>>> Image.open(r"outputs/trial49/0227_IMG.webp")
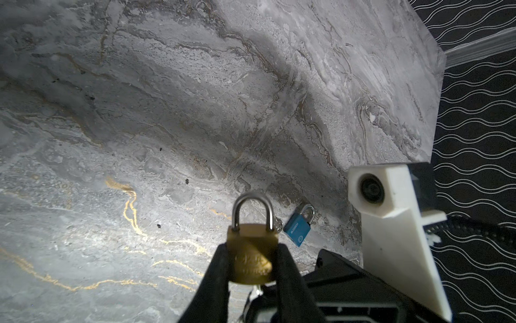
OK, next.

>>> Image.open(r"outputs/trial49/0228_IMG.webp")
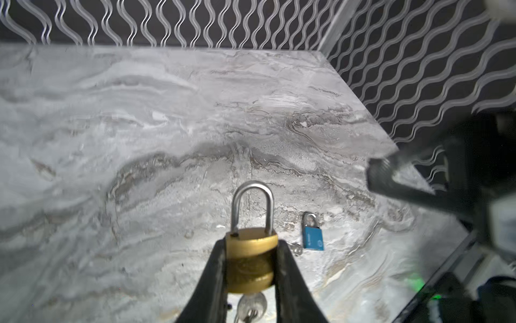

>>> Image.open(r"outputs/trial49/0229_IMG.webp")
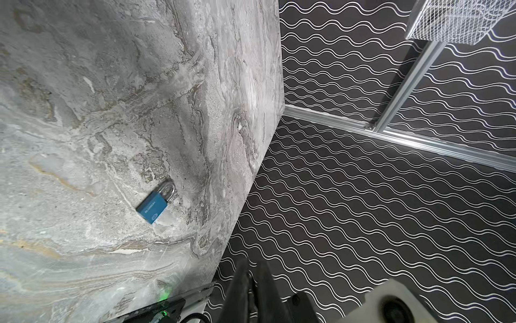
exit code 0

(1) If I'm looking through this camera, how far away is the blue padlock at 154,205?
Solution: 26.9 cm
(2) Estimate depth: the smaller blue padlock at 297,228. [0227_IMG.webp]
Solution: 27.8 cm
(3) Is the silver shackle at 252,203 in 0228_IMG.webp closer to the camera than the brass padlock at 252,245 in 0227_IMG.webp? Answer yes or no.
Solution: no
